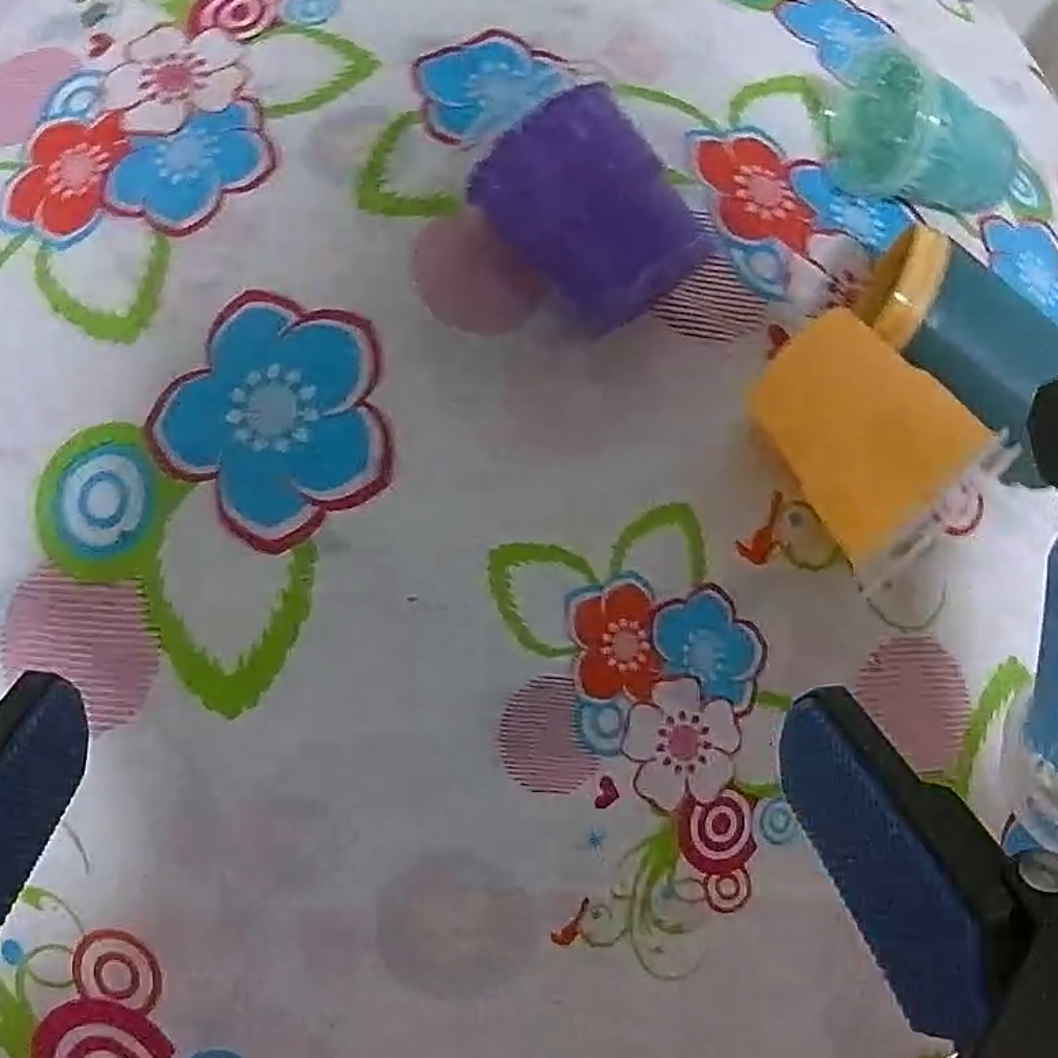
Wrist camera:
### What's the grasp width for the purple cup at pixel (574, 187) (mm)?
The span of the purple cup at pixel (574, 187) from edge to edge is 74 mm.

### So how far away from us is the purple cup at pixel (574, 187) in this picture (mm)?
The depth of the purple cup at pixel (574, 187) is 265 mm.

